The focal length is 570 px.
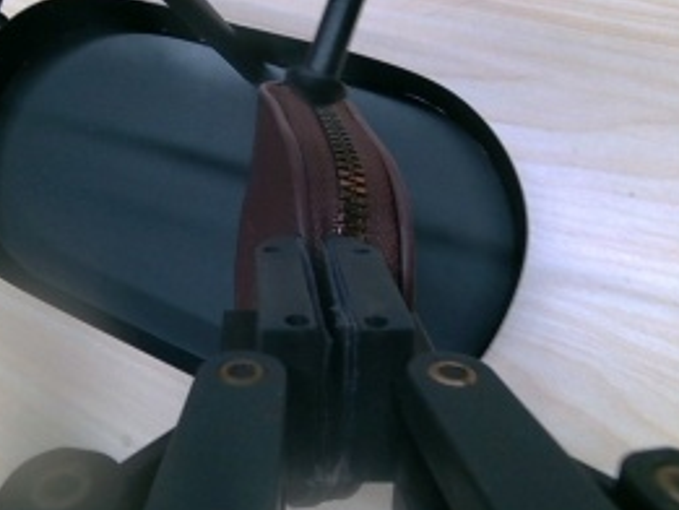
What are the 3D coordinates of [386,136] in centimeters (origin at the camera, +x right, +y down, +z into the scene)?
(2.0, -5.4, 26.1)

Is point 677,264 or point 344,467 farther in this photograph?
point 677,264

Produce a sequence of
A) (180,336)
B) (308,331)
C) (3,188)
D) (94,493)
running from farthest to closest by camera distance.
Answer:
(3,188)
(180,336)
(308,331)
(94,493)

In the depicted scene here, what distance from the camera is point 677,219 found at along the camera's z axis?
24.2cm

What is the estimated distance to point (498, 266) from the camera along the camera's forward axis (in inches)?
9.82

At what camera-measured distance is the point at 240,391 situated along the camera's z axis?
0.07 metres

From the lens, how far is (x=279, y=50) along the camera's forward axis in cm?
25.4

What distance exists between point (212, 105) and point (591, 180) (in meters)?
0.18

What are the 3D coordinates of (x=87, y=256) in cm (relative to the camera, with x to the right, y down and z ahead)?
(-13.4, 0.1, 28.6)

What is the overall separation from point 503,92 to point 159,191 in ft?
0.55

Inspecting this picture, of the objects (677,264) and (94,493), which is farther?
(677,264)

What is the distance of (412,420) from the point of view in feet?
0.24

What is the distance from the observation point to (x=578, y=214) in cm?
24.8

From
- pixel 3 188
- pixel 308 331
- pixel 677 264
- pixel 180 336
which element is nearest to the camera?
pixel 308 331

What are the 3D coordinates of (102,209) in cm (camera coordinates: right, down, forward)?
(-12.6, -2.4, 28.6)

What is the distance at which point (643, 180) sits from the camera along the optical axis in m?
0.24

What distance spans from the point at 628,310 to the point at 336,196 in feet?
0.50

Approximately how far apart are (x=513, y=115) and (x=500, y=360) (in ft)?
0.34

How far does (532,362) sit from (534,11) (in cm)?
15.2

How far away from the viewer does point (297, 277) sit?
3.77 inches

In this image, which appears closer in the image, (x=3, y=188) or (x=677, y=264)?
(x=677, y=264)

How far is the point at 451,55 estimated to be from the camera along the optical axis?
264mm
